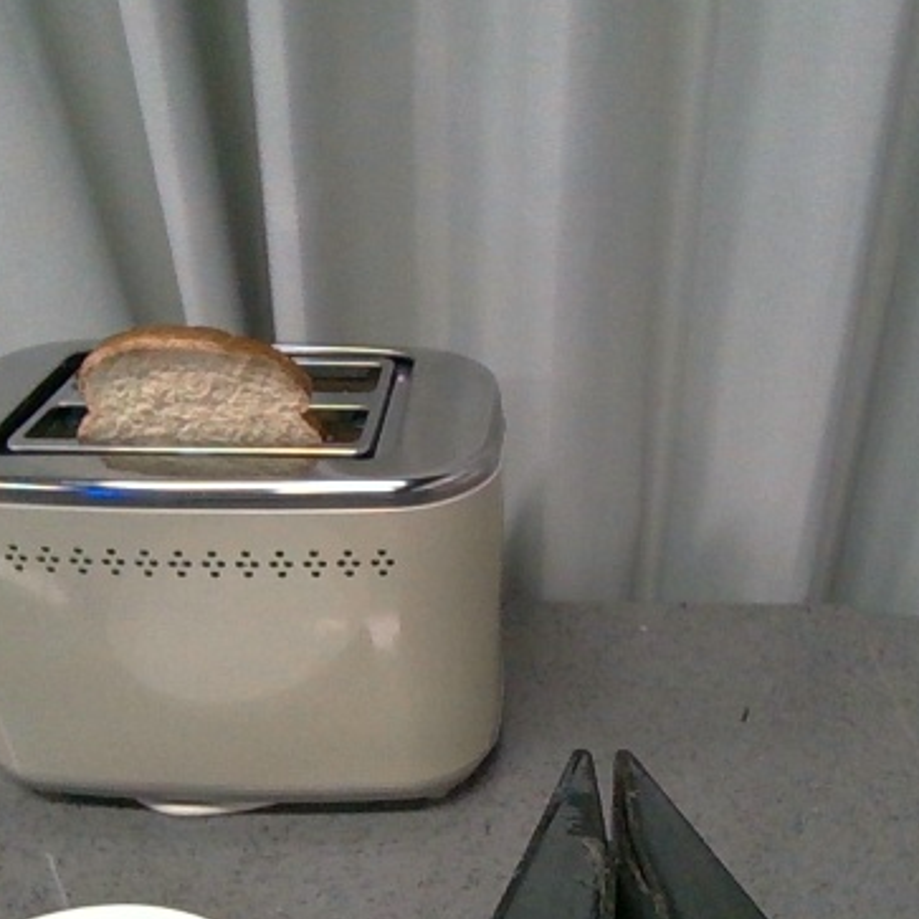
In terms of width, is the bread smaller than 8cm?
Answer: yes
To get the toaster to the bread, which way does it have to go in the frame: down or up?
Answer: up
